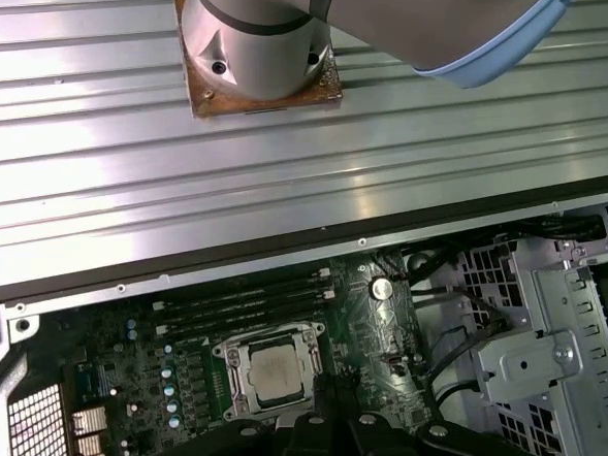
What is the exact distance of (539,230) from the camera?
0.339 metres

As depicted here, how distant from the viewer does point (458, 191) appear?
45.4 centimetres

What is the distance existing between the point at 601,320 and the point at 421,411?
17.7 centimetres

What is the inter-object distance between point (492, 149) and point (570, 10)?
22.4 cm

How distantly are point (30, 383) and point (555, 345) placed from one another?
39.6 centimetres

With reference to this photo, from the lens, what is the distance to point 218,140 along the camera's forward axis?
16.76 inches

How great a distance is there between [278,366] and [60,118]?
32.3 cm

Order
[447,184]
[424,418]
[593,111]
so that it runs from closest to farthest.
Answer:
1. [424,418]
2. [447,184]
3. [593,111]

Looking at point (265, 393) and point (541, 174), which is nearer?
point (265, 393)

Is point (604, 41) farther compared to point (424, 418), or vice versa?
point (604, 41)

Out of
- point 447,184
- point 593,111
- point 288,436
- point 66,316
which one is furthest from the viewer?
point 593,111

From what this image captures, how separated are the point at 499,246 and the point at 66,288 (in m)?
0.331

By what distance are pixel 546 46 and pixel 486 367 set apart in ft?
1.346

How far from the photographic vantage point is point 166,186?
16.16 inches

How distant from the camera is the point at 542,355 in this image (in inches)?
12.89

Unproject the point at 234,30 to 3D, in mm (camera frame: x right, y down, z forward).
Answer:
(-55, -157, 324)

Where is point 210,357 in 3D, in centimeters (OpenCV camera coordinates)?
(-8.5, 11.7, 36.8)

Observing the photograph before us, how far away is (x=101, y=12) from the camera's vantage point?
0.428 m

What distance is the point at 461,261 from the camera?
0.423 metres

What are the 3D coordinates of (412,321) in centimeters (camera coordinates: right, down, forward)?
(10.7, 9.2, 40.2)

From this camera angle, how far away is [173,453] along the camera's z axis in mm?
93

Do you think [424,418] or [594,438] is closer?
[594,438]

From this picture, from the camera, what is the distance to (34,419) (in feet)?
0.886
